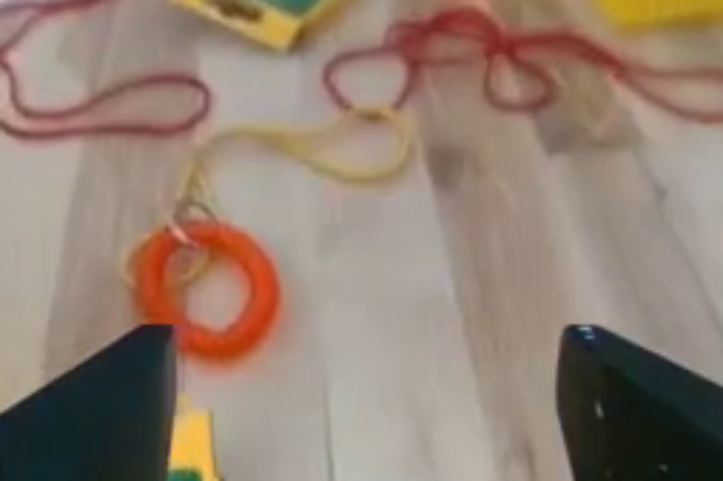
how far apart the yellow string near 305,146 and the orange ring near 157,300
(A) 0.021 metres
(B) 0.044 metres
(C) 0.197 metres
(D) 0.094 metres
D
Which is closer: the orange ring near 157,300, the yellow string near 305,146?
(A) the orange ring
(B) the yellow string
A
